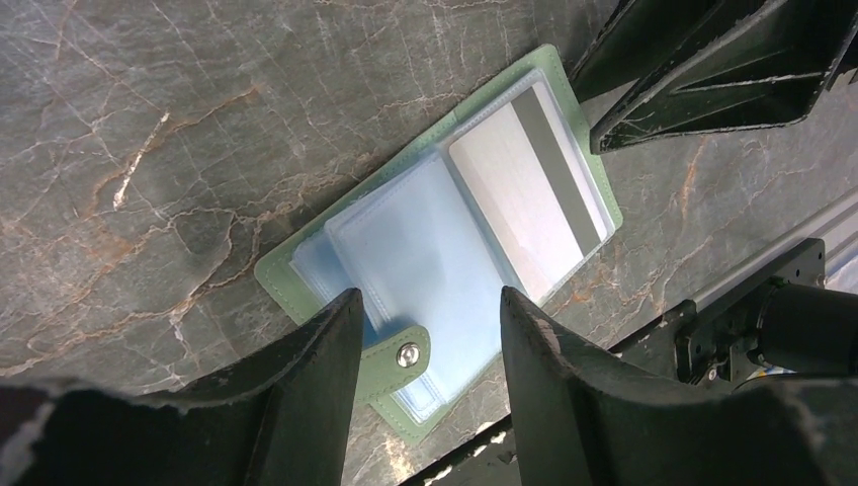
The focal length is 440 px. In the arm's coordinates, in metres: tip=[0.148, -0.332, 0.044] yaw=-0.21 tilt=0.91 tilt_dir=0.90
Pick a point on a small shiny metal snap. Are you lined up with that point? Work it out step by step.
Small shiny metal snap: pixel (409, 351)
Going straight down, the gripper lands at: (393, 285)
Error right in the picture ≈ 0.002 m
Error up in the picture ≈ -0.026 m
Picture right, in the arm's axes = (cos(yaw), sin(yaw)) = (cos(-0.21), sin(-0.21)) = (0.978, -0.208)
Picture up, in the arm's axes = (-sin(yaw), cos(yaw)) = (0.208, 0.978)
Move = error right · picture right + error up · picture up = 0.002 · (0.978, -0.208) + (-0.026) · (0.208, 0.978) = (-0.003, -0.026) m
New position = tip + move = (0.148, -0.332) + (-0.003, -0.026) = (0.145, -0.358) m
Length of the move = √((-0.003)² + (-0.026)²) = 0.026 m
Lined up (within 0.02 m)? 0.026 ≥ 0.02, so no
